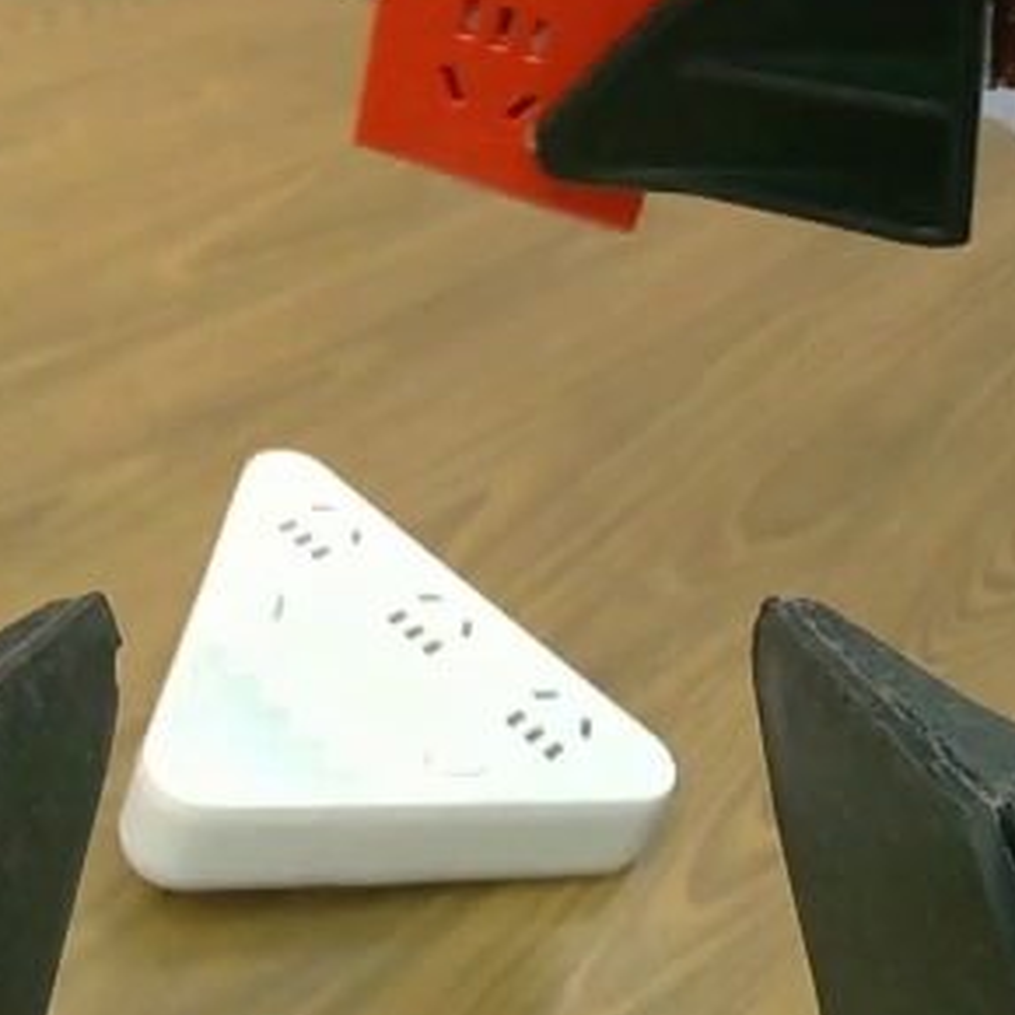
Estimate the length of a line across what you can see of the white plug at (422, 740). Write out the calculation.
Real span: about 12.4 cm
Endpoints: (180, 651), (653, 825)
Span in the image = sqrt((653 - 180)^2 + (825 - 651)^2) = 504 px
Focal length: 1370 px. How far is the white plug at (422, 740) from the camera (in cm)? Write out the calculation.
Depth = focal length * real span / span in the image = 1370 * 12.4 / 504 = 33.7 cm
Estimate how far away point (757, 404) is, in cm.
51.2
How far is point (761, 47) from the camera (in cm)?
22.2
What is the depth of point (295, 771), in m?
0.310
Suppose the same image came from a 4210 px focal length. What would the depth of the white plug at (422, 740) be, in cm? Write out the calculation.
Depth = focal length * real span / span in the image = 4210 * 12.4 / 504 = 103.6 cm
